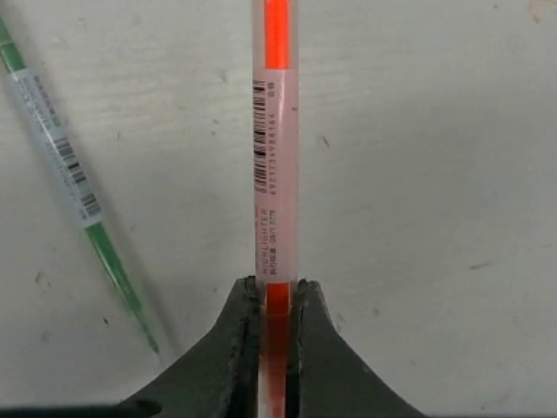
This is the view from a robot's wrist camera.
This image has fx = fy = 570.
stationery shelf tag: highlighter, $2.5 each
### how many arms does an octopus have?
an octopus has eight arms.

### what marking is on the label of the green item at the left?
a black striped barcode

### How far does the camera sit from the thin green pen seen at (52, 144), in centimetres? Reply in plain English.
The thin green pen seen at (52, 144) appears at a camera distance of 17.3 centimeters.

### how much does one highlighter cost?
$2.5

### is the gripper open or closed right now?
closed around something

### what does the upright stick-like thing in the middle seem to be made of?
it looks like it's made of plastic.

